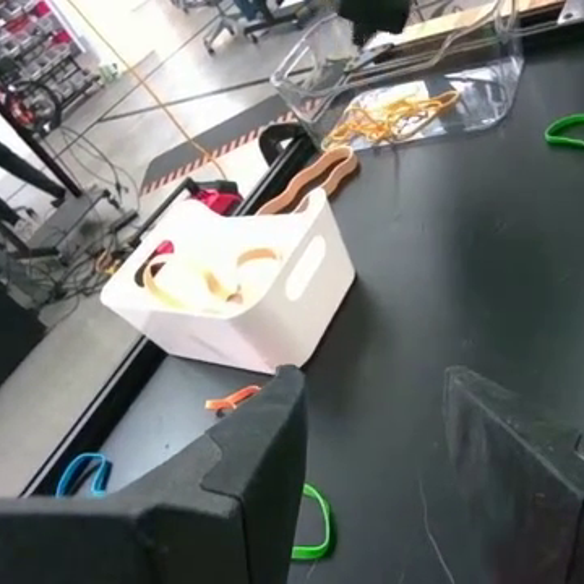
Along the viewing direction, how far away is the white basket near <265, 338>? 38.0 cm
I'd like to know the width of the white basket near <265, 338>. 22.5 cm
